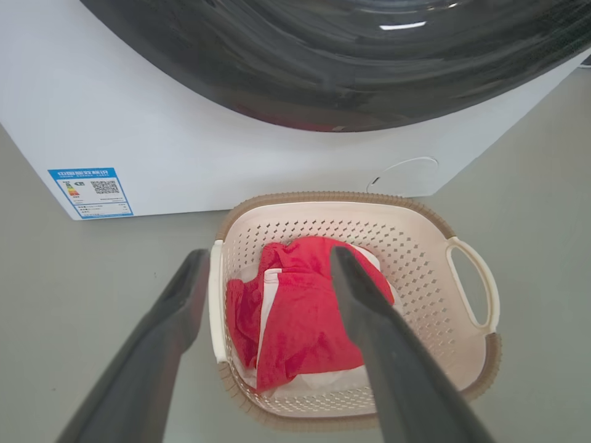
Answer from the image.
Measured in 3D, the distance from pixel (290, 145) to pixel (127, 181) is 201 mm.
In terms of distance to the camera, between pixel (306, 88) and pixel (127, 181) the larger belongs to pixel (127, 181).
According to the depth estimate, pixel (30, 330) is 337 mm from the camera.
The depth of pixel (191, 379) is 358 mm.
